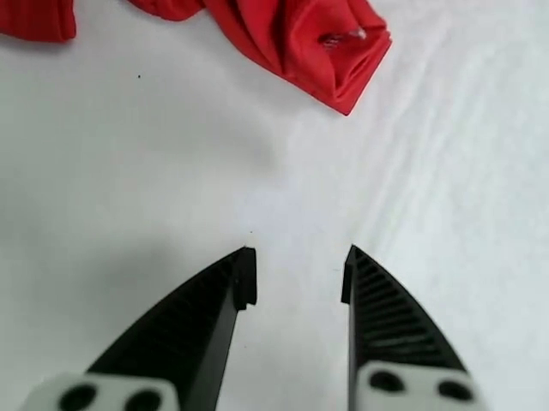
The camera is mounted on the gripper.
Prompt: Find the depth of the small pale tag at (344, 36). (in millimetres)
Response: The depth is 130 mm.

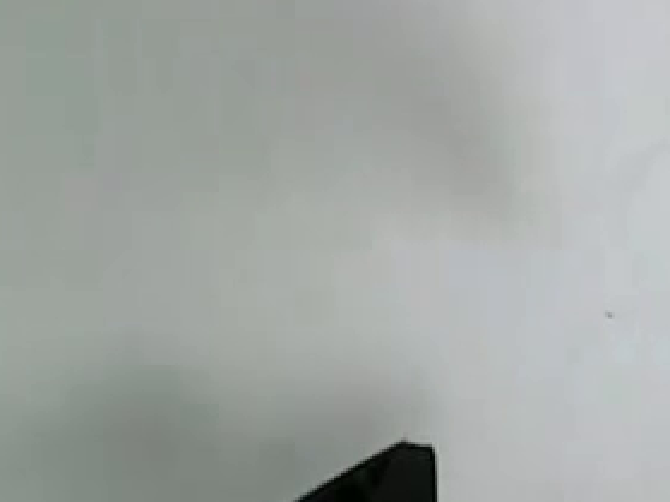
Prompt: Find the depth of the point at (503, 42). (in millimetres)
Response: The depth is 157 mm.

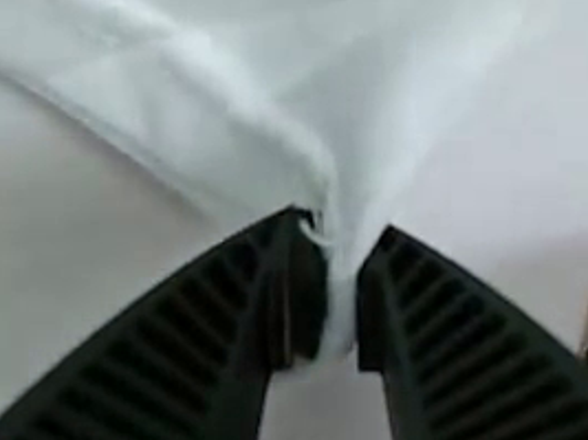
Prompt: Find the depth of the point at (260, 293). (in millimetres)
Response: The depth is 125 mm.

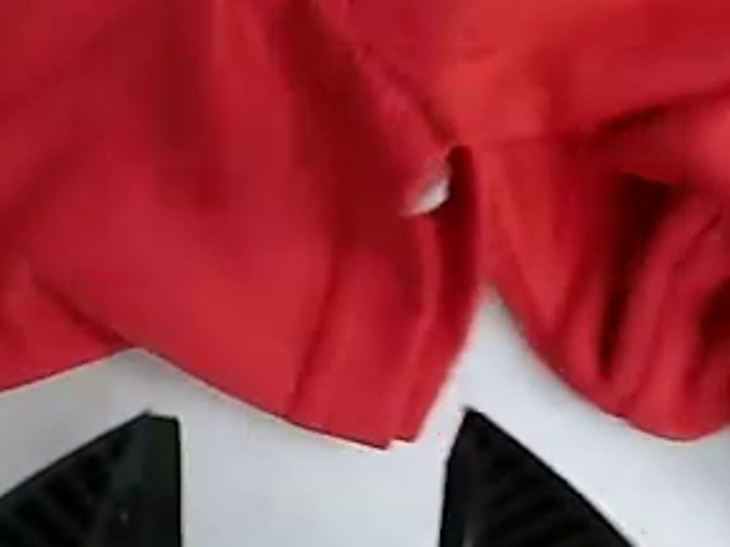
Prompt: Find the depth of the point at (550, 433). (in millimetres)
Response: The depth is 194 mm.

